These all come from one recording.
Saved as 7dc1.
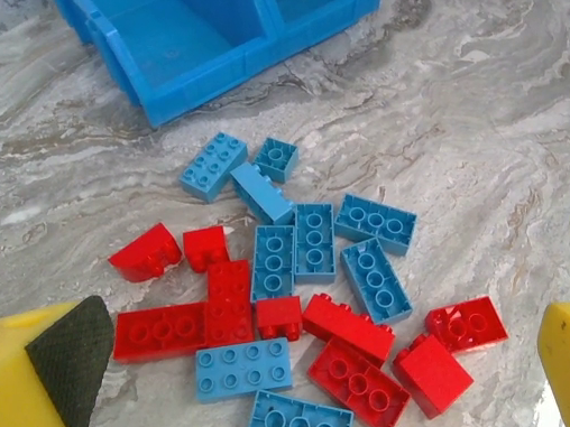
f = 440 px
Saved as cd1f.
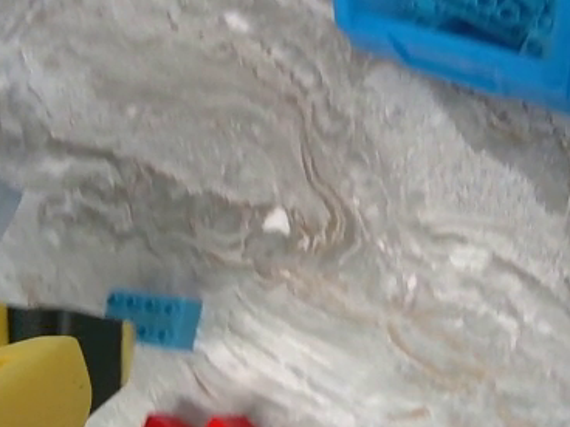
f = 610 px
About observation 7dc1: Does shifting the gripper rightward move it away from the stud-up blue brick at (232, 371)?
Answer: yes
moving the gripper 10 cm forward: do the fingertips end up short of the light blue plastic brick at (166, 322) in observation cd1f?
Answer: yes
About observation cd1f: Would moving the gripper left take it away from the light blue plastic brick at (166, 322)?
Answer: no
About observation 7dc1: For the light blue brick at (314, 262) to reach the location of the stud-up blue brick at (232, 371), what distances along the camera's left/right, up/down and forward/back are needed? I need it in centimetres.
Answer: left by 5.6, down by 6.4, back by 4.4
